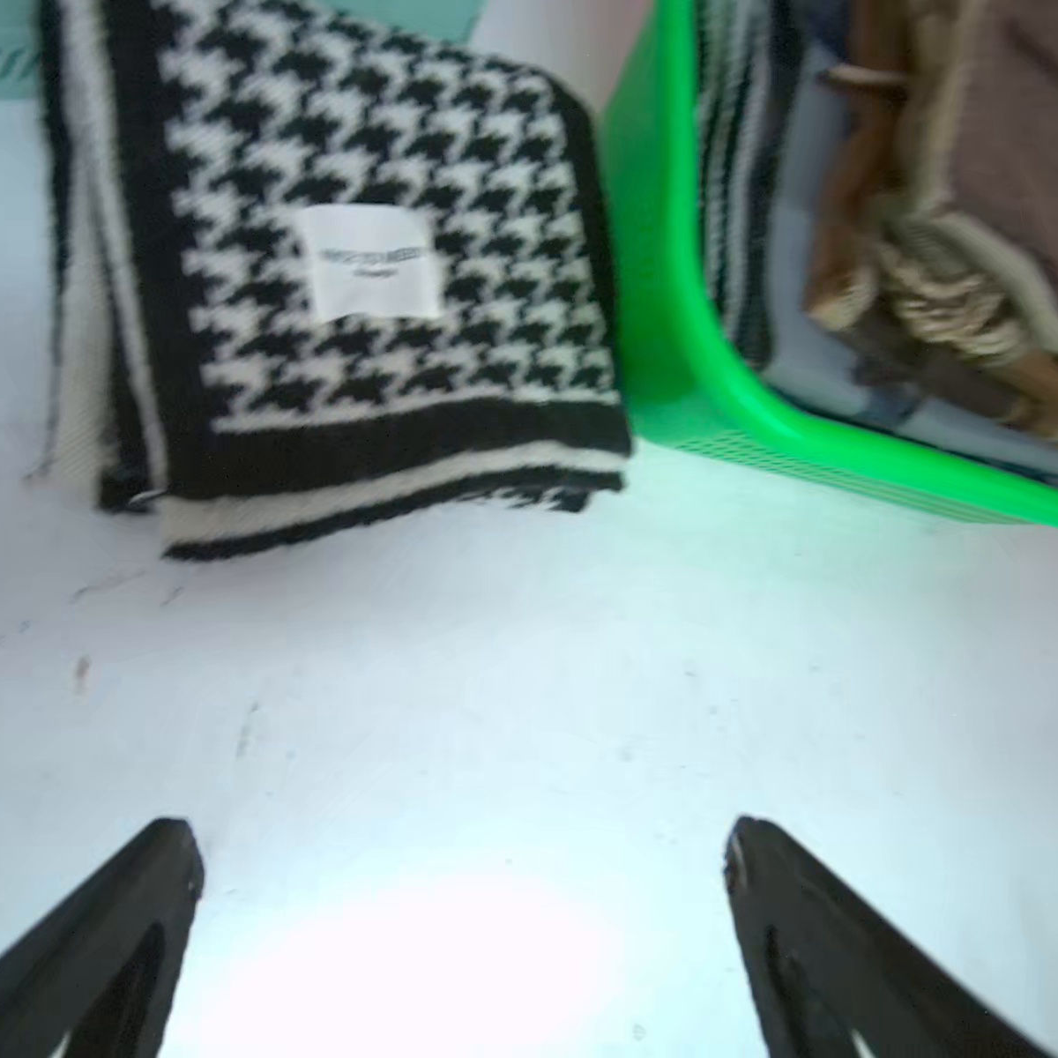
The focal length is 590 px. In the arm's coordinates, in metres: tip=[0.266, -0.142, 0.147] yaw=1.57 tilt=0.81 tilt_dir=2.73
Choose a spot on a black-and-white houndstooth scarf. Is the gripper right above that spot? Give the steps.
Black-and-white houndstooth scarf: pixel (344, 266)
Spot straight below the gripper: (314, 761)
Error right in the picture ≈ -0.007 m (measured in the arm's xy plane; from this camera angle, the point appears right of the landing spot)
Error up in the picture ≈ 0.160 m
Picture right, in the arm's axes = (cos(yaw), sin(yaw)) = (cos(1.57), sin(1.57)) = (0.001, 1.000)
Picture up, in the arm's axes = (-sin(yaw), cos(yaw)) = (-1.000, 0.001)
Move = error right · picture right + error up · picture up = -0.007 · (0.001, 1.000) + 0.160 · (-1.000, 0.001) = (-0.160, -0.007) m
Goal = tip + move = (0.266, -0.142) + (-0.160, -0.007) = (0.106, -0.149) m
Length of the move = √((-0.160)² + (-0.007)²) = 0.160 m
Lined up (within 0.02 m)? 0.160 ≥ 0.02, so no
